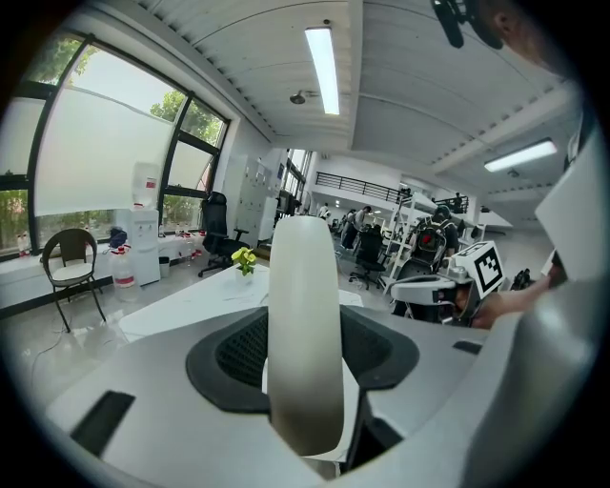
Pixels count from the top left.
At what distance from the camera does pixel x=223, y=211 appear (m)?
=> 1.979 m
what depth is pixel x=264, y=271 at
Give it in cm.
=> 78.1 cm
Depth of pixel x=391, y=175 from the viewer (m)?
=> 4.092 m
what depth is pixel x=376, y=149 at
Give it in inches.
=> 101.9 in
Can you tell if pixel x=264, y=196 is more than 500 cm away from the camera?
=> no
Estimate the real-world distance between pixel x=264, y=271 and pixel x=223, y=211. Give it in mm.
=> 1667 mm
